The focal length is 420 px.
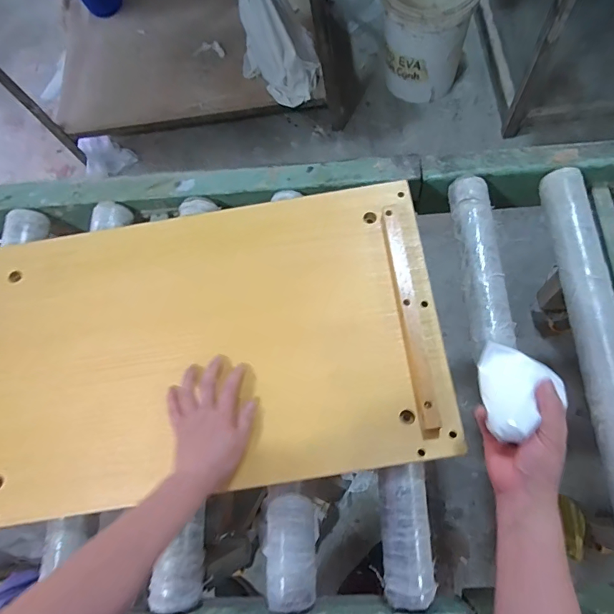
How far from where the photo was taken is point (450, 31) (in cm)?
130.0

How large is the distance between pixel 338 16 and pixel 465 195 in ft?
4.896

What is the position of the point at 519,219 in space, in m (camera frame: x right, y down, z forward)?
(0.719, -0.290, 1.347)

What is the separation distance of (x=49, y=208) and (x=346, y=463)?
25.50 inches

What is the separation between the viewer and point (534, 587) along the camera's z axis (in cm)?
31.7

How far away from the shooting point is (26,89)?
6.508ft

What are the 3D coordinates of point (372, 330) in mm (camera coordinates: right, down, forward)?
(92, 34, 556)

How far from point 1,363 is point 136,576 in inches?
16.20

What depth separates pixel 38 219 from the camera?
757mm

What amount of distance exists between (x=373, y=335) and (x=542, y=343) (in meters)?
0.912

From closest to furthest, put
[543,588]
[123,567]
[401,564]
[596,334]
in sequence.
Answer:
[543,588] < [123,567] < [401,564] < [596,334]

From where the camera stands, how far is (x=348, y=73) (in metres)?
1.677

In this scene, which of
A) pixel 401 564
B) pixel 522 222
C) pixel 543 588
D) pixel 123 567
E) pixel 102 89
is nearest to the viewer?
pixel 543 588

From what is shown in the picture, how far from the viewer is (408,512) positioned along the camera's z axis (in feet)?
1.641

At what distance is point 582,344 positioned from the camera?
21.37 inches

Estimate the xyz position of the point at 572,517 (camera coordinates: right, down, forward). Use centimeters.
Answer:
(56.6, 44.8, 81.1)

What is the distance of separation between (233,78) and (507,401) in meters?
1.550

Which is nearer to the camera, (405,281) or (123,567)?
(123,567)

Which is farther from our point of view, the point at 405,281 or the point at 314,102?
the point at 314,102

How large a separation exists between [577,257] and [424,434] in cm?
35.3

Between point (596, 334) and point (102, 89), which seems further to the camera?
point (102, 89)

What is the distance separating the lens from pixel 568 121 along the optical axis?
1443mm

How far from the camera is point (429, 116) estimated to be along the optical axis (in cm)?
157.1
